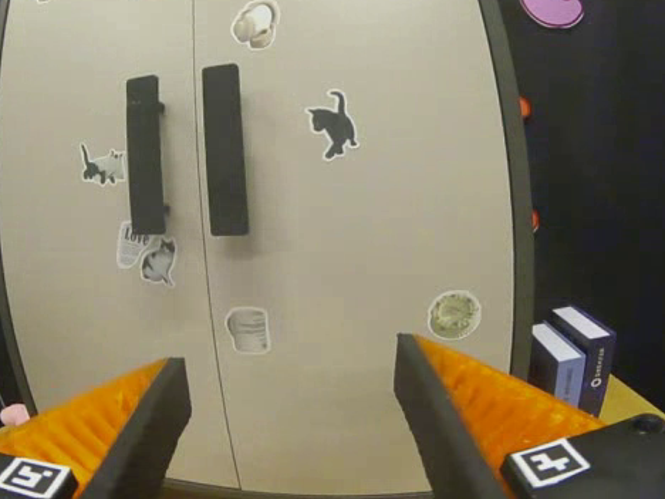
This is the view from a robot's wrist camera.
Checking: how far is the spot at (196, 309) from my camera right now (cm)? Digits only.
39.5
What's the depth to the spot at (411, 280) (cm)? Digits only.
37.3
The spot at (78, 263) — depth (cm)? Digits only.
40.5
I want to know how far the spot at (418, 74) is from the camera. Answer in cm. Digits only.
34.5
